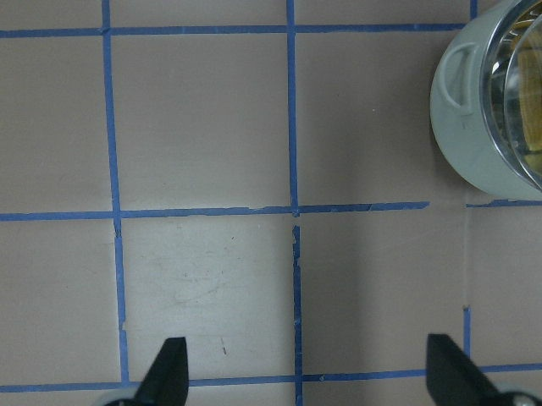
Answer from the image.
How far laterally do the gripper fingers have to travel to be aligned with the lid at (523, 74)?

23.6 centimeters right or so.

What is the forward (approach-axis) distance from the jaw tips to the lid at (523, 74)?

24.4 centimeters along the approach axis.

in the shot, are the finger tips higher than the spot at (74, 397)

Yes.

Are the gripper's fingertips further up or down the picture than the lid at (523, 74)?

The gripper's fingertips are further down in the picture.

